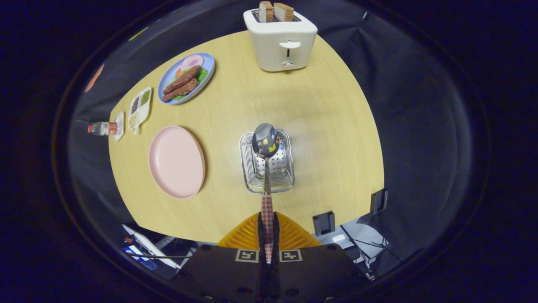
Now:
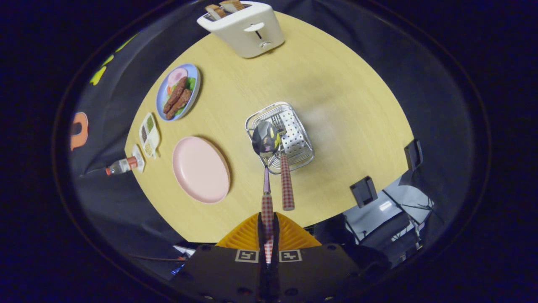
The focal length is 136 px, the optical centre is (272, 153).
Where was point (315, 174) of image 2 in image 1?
[282, 196]
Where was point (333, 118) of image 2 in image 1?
[317, 152]
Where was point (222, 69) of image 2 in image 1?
[237, 72]
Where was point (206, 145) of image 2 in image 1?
[191, 140]
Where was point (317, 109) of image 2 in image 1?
[306, 139]
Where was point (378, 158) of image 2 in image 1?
[345, 195]
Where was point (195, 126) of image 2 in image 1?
[187, 118]
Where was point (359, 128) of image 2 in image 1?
[337, 166]
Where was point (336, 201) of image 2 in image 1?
hidden
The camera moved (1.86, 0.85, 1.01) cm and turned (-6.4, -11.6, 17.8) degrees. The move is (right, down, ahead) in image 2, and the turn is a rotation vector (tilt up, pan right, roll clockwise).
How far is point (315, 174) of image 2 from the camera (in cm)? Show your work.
In image 1: (282, 196)
Lens distortion: too large to triangulate
Depth ~ 28.2 cm
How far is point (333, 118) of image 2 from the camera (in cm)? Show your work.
In image 1: (317, 152)
Lens distortion: too large to triangulate
Depth ~ 25.7 cm
